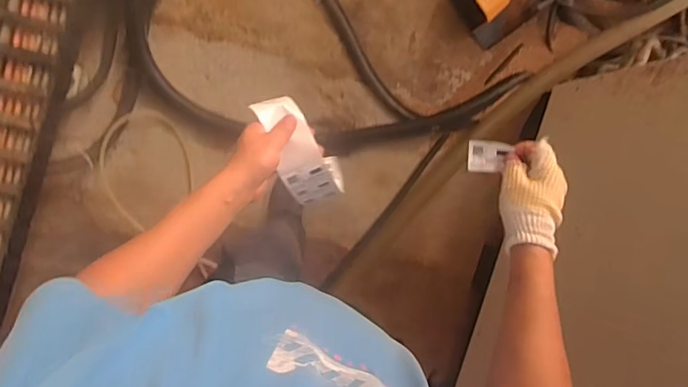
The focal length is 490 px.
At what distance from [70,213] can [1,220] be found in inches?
19.91

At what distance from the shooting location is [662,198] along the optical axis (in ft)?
3.119

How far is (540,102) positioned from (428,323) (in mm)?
793

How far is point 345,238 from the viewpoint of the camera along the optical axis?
152.7cm

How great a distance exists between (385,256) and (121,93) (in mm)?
947

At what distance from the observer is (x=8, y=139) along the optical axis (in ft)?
3.155

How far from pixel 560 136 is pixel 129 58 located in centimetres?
122.9

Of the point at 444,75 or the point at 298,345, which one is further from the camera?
the point at 444,75

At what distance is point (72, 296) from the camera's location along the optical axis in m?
0.403

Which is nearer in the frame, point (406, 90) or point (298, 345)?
point (298, 345)

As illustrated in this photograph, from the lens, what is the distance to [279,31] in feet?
4.876

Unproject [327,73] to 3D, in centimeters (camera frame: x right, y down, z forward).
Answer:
(-5.2, -37.3, 151.3)

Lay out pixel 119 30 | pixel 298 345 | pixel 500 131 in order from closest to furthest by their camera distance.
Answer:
pixel 298 345, pixel 119 30, pixel 500 131

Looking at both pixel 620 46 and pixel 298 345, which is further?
pixel 620 46

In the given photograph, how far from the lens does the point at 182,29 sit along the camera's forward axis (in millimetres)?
1447

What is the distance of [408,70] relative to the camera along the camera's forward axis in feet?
5.027

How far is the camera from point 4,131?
958 mm

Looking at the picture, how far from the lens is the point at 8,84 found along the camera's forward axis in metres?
0.957

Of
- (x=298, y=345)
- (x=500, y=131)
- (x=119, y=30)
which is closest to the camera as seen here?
(x=298, y=345)

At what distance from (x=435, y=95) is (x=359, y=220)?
464 mm

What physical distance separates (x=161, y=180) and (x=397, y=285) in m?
0.817

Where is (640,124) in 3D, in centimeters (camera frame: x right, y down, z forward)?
(63.0, -14.7, 103.1)

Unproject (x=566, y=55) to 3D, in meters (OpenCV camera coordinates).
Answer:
(0.687, -0.424, 1.498)
